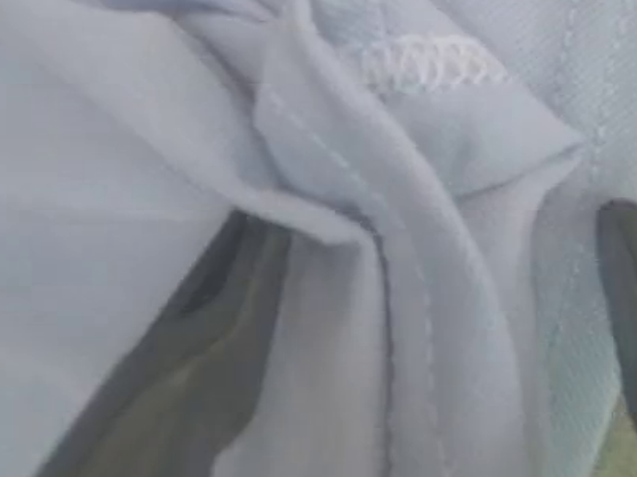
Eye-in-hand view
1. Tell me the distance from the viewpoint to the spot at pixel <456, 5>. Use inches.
3.9 inches
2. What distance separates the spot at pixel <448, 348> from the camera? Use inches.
4.0 inches
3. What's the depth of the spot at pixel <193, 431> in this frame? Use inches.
3.2 inches
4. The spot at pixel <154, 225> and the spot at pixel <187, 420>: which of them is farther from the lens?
the spot at pixel <154, 225>
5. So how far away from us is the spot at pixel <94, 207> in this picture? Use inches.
4.8 inches
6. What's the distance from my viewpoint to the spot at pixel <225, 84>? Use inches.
4.1 inches
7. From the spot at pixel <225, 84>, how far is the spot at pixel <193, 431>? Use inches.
1.8 inches
